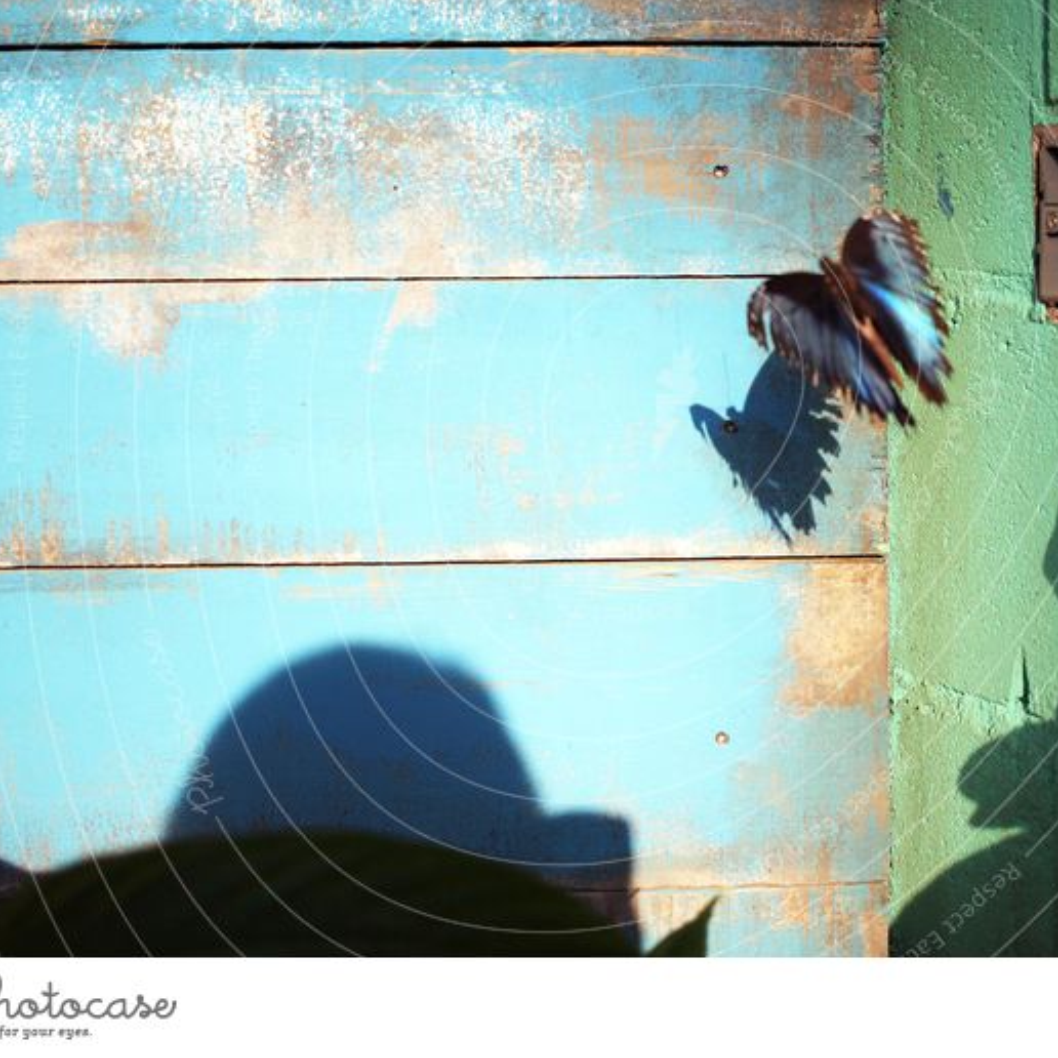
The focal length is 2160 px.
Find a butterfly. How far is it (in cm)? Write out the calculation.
Position in the image: (862, 318)
Edges: (776, 275), (950, 370)
Apparent size = √((950 − 776)² + (370 − 275)²) = 198 px
Real size ≈ 10.1 cm
Distance from the camera = focal length × real size / apparent size = 2160 × 10.1 / 198 = 110.2 cm
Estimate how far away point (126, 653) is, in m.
1.17
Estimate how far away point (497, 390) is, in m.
1.17
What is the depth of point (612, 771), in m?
1.19
